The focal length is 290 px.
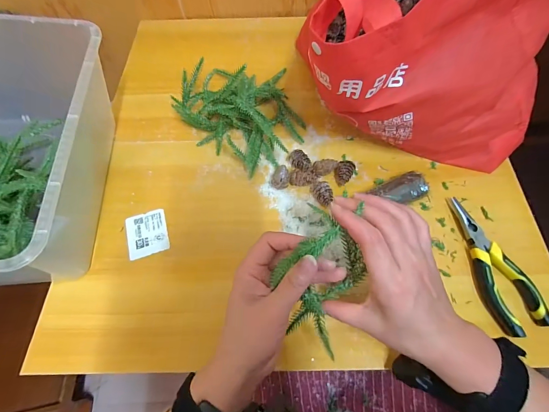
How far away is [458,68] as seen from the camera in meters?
0.305

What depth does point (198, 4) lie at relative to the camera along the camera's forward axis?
1.831 ft

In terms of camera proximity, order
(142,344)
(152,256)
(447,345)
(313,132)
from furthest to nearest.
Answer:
(313,132)
(152,256)
(142,344)
(447,345)

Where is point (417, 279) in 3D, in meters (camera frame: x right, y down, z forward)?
(0.108, 0.055, 0.219)

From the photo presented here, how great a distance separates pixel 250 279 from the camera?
0.239m

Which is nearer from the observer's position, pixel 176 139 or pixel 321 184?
pixel 321 184

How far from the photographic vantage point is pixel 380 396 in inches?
13.65

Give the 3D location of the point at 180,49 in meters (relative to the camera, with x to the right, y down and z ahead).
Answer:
(-0.177, -0.294, 0.549)

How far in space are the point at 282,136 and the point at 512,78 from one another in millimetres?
289

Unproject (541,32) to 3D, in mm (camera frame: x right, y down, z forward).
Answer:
(303, -197, 318)

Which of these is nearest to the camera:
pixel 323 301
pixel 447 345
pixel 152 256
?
pixel 447 345

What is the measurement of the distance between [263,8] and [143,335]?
57.7 cm

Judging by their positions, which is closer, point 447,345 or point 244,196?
point 447,345

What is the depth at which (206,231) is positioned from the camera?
38.2cm

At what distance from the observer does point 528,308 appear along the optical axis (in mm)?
317

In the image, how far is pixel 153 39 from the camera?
554 mm

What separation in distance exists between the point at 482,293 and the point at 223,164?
1.177ft

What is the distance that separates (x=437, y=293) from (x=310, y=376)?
0.679ft

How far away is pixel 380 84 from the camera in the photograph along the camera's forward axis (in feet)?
0.927

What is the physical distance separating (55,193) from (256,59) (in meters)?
0.406

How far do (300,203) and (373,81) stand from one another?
17.3 cm

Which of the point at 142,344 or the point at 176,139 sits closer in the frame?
the point at 142,344

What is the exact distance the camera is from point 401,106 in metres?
0.308
